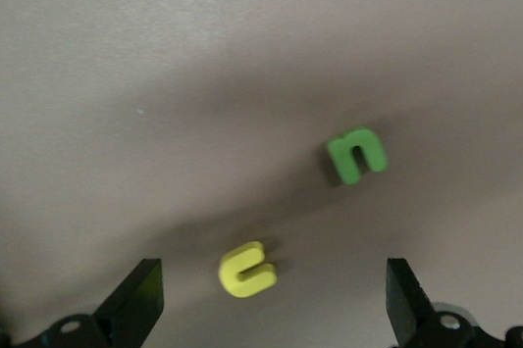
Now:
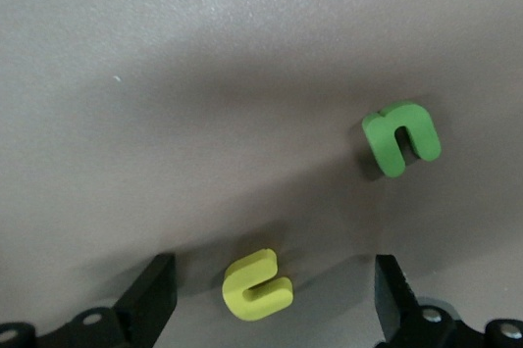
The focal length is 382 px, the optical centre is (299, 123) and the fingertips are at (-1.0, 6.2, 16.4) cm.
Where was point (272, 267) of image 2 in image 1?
[259, 255]
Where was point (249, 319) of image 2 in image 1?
[241, 295]
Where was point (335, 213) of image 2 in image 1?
[307, 212]
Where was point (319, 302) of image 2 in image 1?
[298, 283]
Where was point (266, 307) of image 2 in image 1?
[254, 286]
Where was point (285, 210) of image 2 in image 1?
[268, 209]
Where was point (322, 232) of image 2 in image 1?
[298, 227]
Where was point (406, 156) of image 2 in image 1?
[361, 168]
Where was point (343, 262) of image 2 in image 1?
[316, 251]
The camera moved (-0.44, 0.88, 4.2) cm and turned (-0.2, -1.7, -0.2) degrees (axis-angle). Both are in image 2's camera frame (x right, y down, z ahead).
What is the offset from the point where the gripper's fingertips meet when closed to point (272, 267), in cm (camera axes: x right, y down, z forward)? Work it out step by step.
In image 1: (259, 255)
Lens distortion: small
With the camera's turn undone = (259, 255) rotated by (0.2, 1.7, 0.2) degrees = (270, 253)
Disparity in y = 253 - 267 = -14 px
Pixels from centre = 253 - 123 = 130 px
Depth = (focal length * move down - pixels from centre * move ahead) / disparity = (382 * 0.88 - 130 * 4.2) / (-14) = (336.16 - 546) / (-14) = -209.84 / (-14) = 15.0 cm
Right of the camera = (x - centre x) * depth / focal length = (272 - 299) * 15.0 / 382 = -1.1 cm
Down from the camera = (y - centre y) * depth / focal length = (267 - 123) * 15.0 / 382 = 5.7 cm
From the fingertips = (right, down, depth) - fingertips = (-1.1, 5.7, 15.0) - (-1.0, 6.2, 16.4) = (-0.1, -0.5, -1.4) cm
Is that point where the fingertips would close? yes
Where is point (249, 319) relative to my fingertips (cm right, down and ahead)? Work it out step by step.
In image 1: (241, 295)
Lens distortion: small
With the camera's turn undone = (241, 295) rotated by (0.2, 1.7, 0.2) degrees = (252, 293)
Disparity in y = 293 - 319 = -26 px
Pixels from centre = 293 - 123 = 170 px
Depth = (focal length * move down - pixels from centre * move ahead) / disparity = (382 * 0.88 - 170 * 4.2) / (-26) = (336.16 - 714) / (-26) = -377.84 / (-26) = 14.5 cm
Right of the camera = (x - centre x) * depth / focal length = (249 - 299) * 14.5 / 382 = -1.9 cm
Down from the camera = (y - centre y) * depth / focal length = (319 - 123) * 14.5 / 382 = 7.4 cm
From the fingertips = (right, down, depth) - fingertips = (-1.9, 7.4, 14.5) - (-1.0, 6.2, 16.4) = (-0.9, 1.2, -1.9) cm
Is that point where the fingertips would close? maybe
